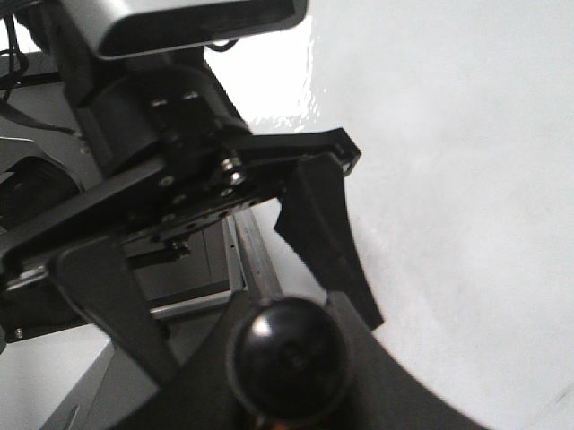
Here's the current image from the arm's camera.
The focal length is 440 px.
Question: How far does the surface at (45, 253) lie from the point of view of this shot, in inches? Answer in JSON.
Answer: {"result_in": 5.5}

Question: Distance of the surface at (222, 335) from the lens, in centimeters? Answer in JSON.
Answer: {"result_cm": 8.9}

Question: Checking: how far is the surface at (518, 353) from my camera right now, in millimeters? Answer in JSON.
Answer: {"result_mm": 213}

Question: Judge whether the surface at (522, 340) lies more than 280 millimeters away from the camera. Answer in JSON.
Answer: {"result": false}

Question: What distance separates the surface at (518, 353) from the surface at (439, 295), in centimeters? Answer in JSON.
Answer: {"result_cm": 4.7}

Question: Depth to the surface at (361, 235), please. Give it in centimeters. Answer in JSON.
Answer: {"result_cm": 29.1}

